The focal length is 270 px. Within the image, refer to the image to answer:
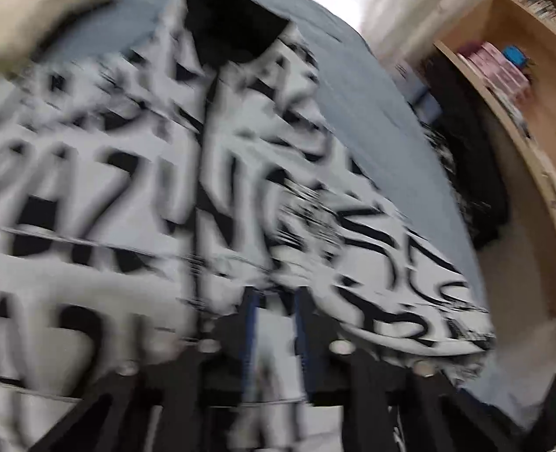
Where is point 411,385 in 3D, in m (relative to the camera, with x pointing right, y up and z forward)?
(0.038, -0.044, 0.061)

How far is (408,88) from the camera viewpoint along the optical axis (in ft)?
3.390

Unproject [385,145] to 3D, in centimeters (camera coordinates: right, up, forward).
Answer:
(19.2, 14.4, 45.0)

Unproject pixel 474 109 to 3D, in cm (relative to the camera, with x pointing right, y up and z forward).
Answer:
(75.0, 44.5, 77.6)

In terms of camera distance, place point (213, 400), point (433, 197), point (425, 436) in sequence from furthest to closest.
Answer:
point (433, 197) → point (213, 400) → point (425, 436)

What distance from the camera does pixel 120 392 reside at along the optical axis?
0.172ft

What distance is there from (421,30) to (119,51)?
1301mm

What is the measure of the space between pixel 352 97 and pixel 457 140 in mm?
660

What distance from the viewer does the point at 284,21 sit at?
0.312 meters

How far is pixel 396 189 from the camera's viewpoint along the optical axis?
401mm

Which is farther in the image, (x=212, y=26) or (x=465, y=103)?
(x=465, y=103)

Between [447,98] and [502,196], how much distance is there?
433mm

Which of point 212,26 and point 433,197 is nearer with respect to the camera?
point 212,26

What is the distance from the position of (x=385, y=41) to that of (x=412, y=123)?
0.707 m

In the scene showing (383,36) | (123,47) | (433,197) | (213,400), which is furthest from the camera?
(383,36)

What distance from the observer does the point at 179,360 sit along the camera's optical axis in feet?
0.232

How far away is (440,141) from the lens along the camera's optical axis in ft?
2.859

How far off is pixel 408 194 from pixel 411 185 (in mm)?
33

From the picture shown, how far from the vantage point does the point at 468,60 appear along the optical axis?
2.488 ft

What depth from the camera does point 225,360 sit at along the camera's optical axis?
0.075 metres

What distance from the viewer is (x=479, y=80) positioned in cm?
71.3

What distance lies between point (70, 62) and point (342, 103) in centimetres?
42.3

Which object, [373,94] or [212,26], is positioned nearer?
[212,26]
